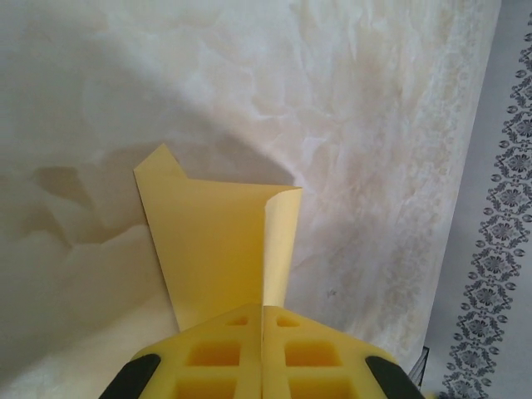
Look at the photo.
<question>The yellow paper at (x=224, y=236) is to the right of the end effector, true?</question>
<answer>No.</answer>
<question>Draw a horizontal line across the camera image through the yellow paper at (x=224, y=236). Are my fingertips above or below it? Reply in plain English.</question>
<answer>In the camera image, the fingertips are below the yellow paper at (x=224, y=236).</answer>
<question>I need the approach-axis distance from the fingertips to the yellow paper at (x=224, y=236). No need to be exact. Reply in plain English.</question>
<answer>Moving straight along its axis, the tool tip reaches the level of the yellow paper at (x=224, y=236) after 2 cm.</answer>
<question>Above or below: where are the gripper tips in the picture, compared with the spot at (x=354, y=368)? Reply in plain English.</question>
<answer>The gripper tips appear above the spot at (x=354, y=368) in the picture.</answer>
